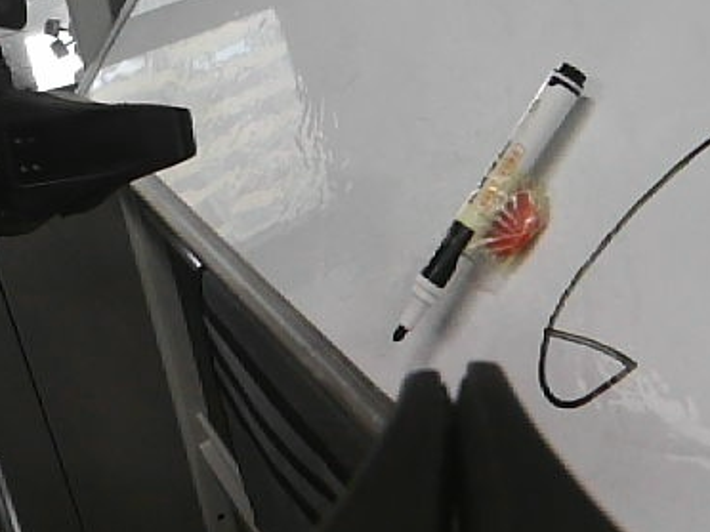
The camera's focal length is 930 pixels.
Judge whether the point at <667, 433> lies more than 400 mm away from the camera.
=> no
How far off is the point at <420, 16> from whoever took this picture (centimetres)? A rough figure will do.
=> 51 cm
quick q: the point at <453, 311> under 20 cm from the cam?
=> no
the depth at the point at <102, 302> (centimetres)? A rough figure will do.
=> 116 cm
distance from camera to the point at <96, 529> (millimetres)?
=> 1309 mm
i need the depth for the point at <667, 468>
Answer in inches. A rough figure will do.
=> 12 in
